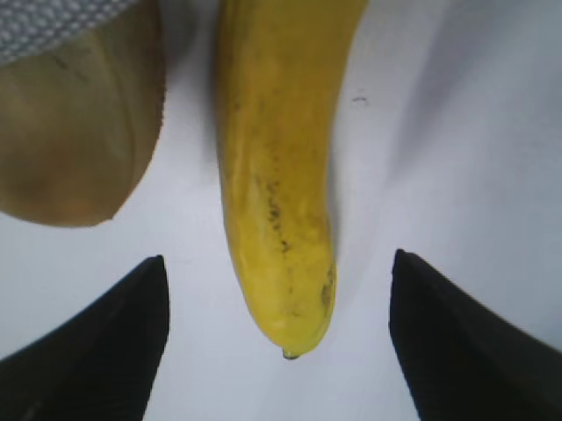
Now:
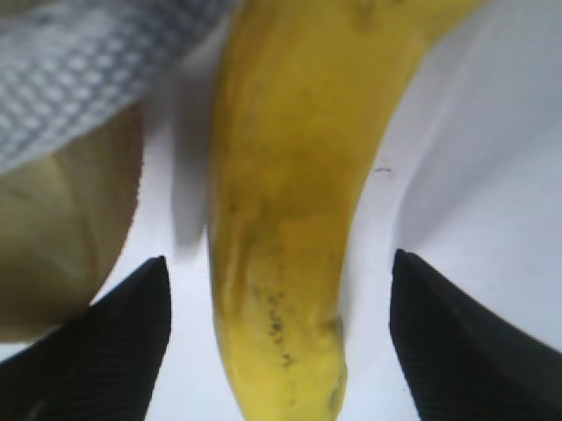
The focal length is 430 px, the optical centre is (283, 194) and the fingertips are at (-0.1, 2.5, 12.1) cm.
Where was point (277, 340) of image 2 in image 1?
[275, 226]
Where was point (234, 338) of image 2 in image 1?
[241, 225]
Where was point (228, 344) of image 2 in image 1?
[237, 233]
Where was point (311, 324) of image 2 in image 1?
[302, 214]
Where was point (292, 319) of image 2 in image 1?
[287, 207]
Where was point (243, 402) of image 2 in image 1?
[250, 293]
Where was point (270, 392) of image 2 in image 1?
[272, 278]
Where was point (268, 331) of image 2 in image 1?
[268, 217]
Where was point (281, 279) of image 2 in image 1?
[276, 169]
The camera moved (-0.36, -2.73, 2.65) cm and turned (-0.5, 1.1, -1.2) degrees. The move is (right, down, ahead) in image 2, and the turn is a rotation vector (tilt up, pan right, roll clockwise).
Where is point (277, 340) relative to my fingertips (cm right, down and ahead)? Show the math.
Match in image 1: (275, 226)
Lens distortion: small
Without the rotation = (275, 226) rotated by (0.5, -1.1, 1.2) degrees = (266, 222)
Disparity in y = 222 − 340 = -118 px
Pixels from centre = 222 − 194 = 28 px
Depth = (focal length × move down − pixels from centre × move ahead) ÷ disparity = (430 × (-2.73) − 28 × 2.65) ÷ (-118) = (-1173.9 − 74.2) ÷ (-118) = -1248.1 ÷ (-118) = 10.6 cm
Right of the camera = (x − centre x) × depth ÷ focal length = (277 − 283) × 10.6 ÷ 430 = -0.1 cm
Down from the camera = (y − centre y) × depth ÷ focal length = (340 − 194) × 10.6 ÷ 430 = 3.6 cm
From the fingertips = (right, down, depth) − fingertips = (-0.1, 3.6, 10.6) − (-0.1, 2.5, 12.1) = (0.0, 1.1, -1.5) cm
Between the fingers? yes
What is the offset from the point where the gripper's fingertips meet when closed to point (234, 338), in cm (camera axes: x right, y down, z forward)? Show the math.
Match in image 1: (241, 225)
Lens distortion: small
Without the rotation = (241, 225) rotated by (0.5, -1.1, 1.2) degrees = (232, 220)
Disparity in y = 220 − 338 = -118 px
Pixels from centre = 220 − 194 = 26 px
Depth = (focal length × move down − pixels from centre × move ahead) ÷ disparity = (430 × (-2.73) − 26 × 2.65) ÷ (-118) = (-1173.9 − 68.9) ÷ (-118) = -1242.8 ÷ (-118) = 10.5 cm
Right of the camera = (x − centre x) × depth ÷ focal length = (234 − 283) × 10.5 ÷ 430 = -1.2 cm
Down from the camera = (y − centre y) × depth ÷ focal length = (338 − 194) × 10.5 ÷ 430 = 3.5 cm
From the fingertips = (right, down, depth) − fingertips = (-1.2, 3.5, 10.5) − (-0.1, 2.5, 12.1) = (-1.1, 1.0, -1.6) cm
Between the fingers? yes
